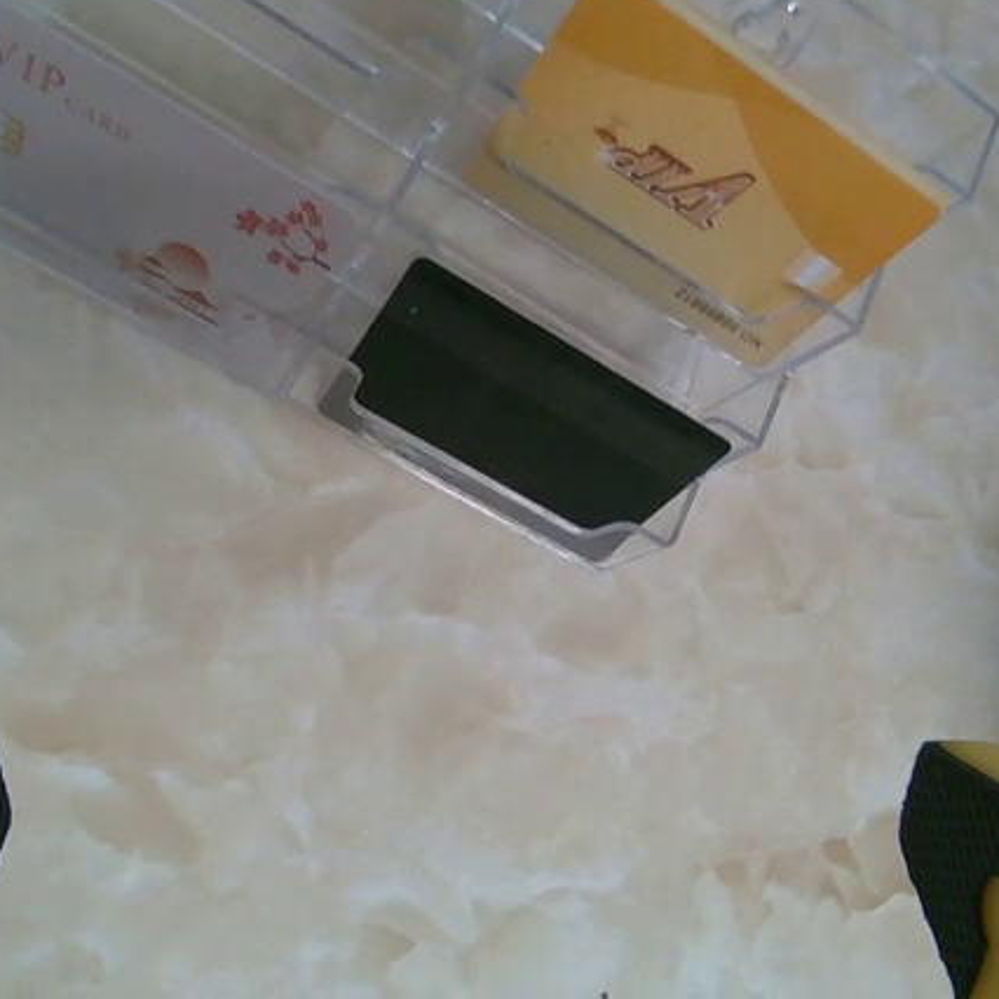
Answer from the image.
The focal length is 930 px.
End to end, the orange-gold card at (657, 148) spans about 8.5 cm.
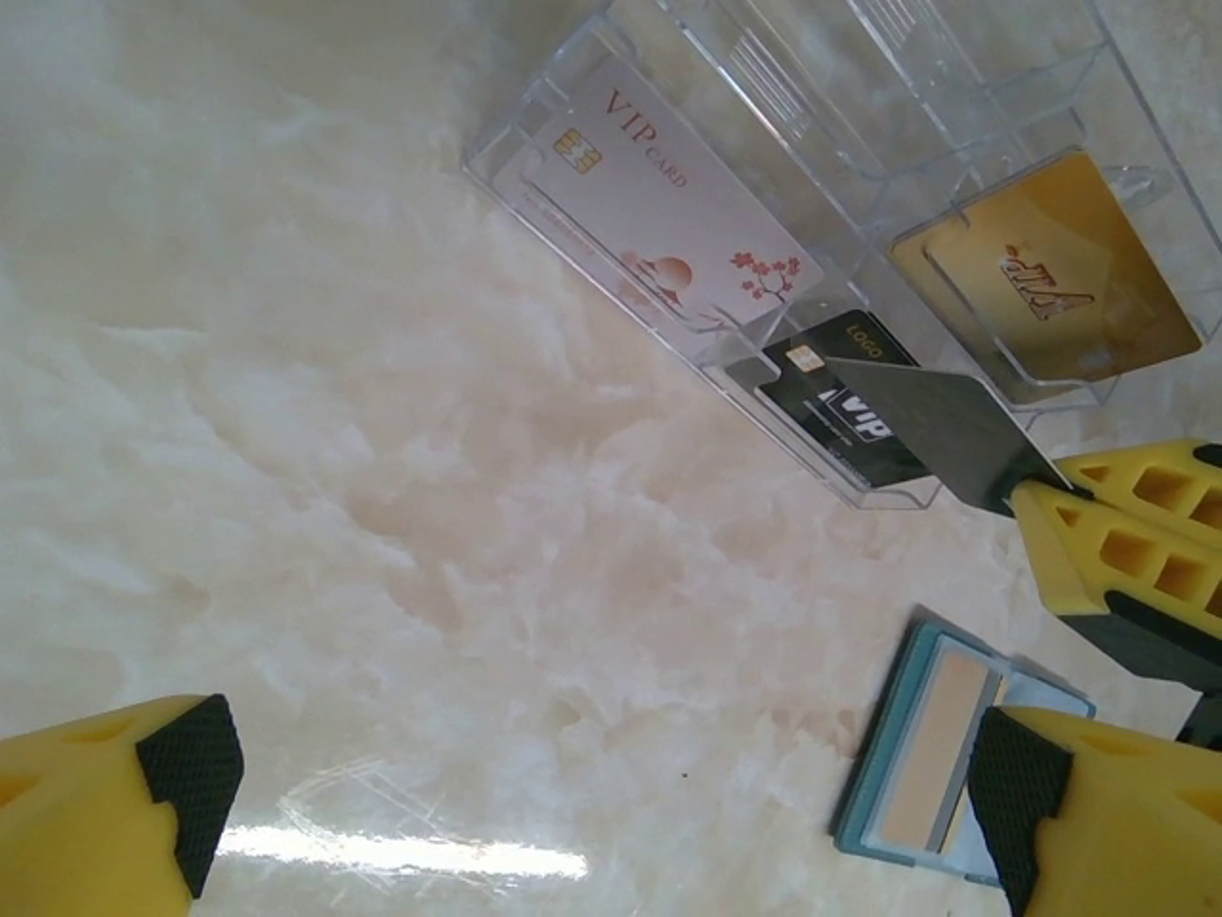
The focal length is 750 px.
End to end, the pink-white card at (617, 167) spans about 8.5 cm.
